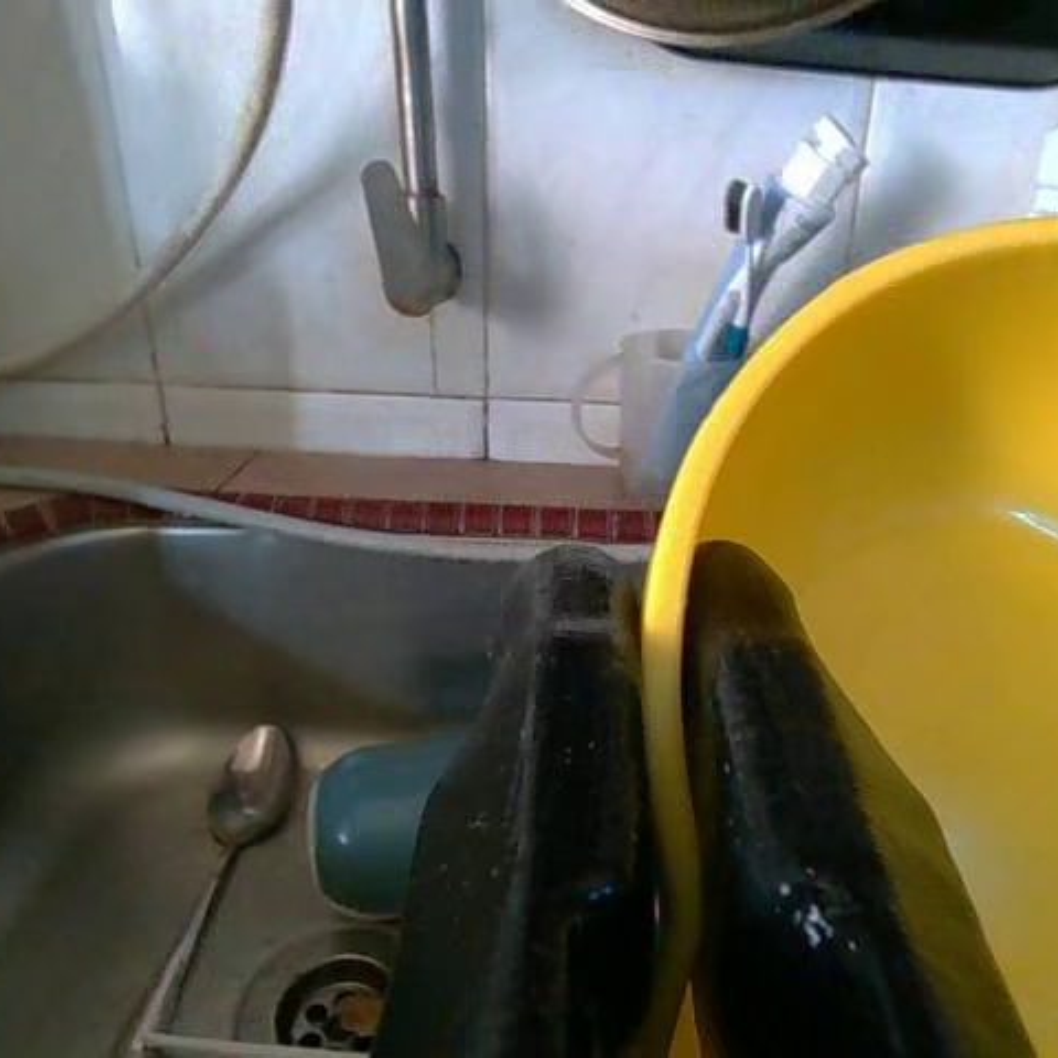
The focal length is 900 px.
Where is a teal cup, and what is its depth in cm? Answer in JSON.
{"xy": [384, 818], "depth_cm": 38.6}
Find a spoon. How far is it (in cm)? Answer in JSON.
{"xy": [252, 781], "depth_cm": 47.2}
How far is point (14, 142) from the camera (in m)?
0.456
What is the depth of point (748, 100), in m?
0.432
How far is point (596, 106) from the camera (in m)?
0.437
